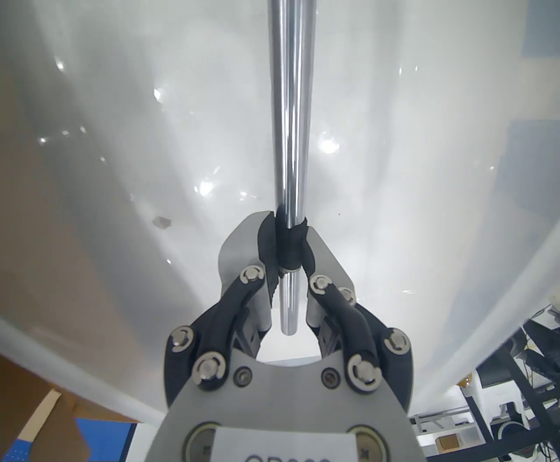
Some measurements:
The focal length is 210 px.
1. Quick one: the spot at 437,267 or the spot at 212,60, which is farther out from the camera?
the spot at 437,267
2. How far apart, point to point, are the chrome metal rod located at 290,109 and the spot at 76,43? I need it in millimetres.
108 millimetres
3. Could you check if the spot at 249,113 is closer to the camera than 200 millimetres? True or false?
true
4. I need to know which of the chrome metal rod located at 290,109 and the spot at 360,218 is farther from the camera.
the spot at 360,218
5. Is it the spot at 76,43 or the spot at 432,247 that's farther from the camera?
the spot at 432,247
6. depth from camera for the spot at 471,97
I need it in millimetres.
110 millimetres
